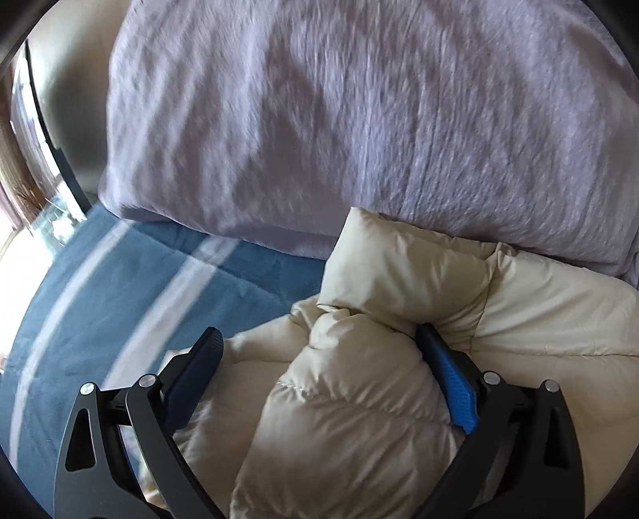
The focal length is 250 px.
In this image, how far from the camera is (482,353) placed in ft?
0.317

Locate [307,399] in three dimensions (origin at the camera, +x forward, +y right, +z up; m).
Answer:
(0.075, -0.004, -0.048)

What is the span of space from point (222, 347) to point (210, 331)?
1.2cm

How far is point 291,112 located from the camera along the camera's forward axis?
10.0 centimetres

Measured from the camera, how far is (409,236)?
99 mm

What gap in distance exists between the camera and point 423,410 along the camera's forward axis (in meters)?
0.072

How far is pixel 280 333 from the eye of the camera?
109mm

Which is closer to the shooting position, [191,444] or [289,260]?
[191,444]

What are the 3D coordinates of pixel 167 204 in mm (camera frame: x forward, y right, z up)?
(143, -103, 39)

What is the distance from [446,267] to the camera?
9.4 centimetres

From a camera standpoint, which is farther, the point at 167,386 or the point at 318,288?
the point at 318,288

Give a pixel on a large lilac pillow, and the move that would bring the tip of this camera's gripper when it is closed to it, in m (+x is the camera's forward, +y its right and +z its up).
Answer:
[360, 120], offset (-0.035, 0.019, 0.097)

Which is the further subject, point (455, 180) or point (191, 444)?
point (455, 180)

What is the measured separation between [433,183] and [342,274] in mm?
61

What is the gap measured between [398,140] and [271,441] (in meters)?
0.129

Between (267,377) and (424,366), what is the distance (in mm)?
66

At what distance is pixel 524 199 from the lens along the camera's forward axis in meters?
0.089

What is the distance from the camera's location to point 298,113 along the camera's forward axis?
10.0 centimetres
